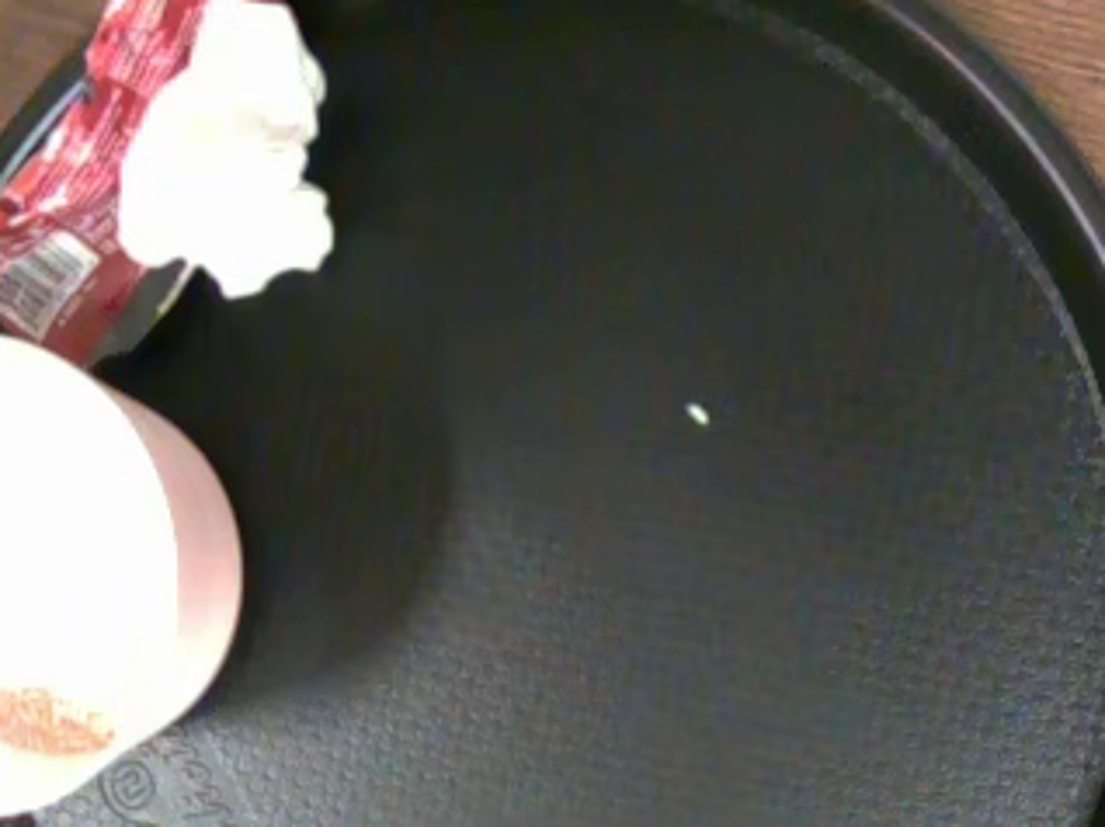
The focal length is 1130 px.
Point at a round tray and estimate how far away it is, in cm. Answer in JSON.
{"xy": [658, 804], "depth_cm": 29.2}
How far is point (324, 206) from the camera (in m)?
0.298
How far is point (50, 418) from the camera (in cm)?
29.4
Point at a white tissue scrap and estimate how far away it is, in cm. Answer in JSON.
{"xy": [220, 210], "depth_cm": 28.4}
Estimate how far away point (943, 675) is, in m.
0.277
